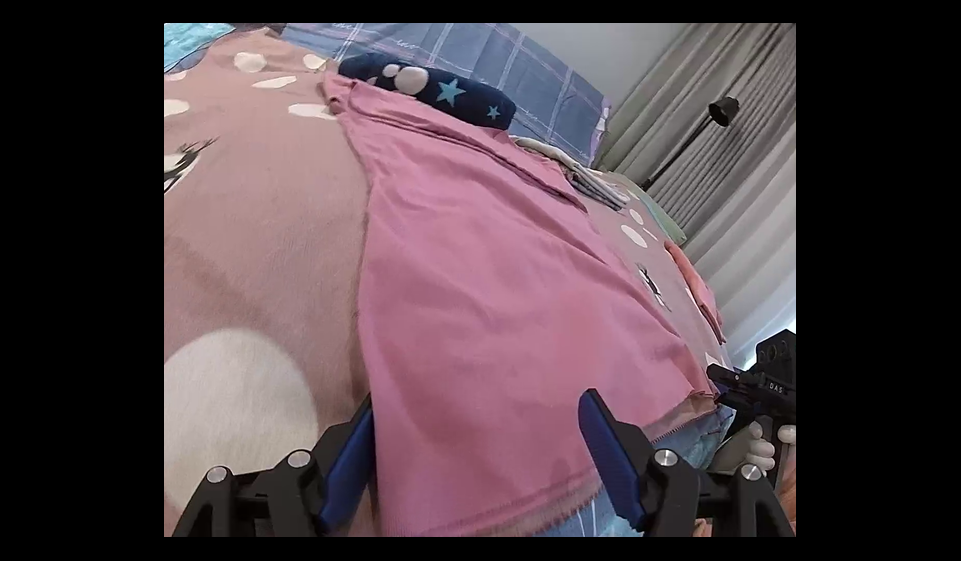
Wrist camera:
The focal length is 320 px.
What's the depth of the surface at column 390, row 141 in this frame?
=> 27.3 centimetres
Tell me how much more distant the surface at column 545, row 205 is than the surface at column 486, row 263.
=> 18.9 centimetres
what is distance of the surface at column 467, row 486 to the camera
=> 9.4 centimetres
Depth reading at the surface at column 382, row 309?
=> 13.3 centimetres
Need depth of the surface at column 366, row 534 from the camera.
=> 7.0 centimetres
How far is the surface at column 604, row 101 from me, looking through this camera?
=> 143.4 centimetres
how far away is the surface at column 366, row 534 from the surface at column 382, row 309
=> 9.0 centimetres
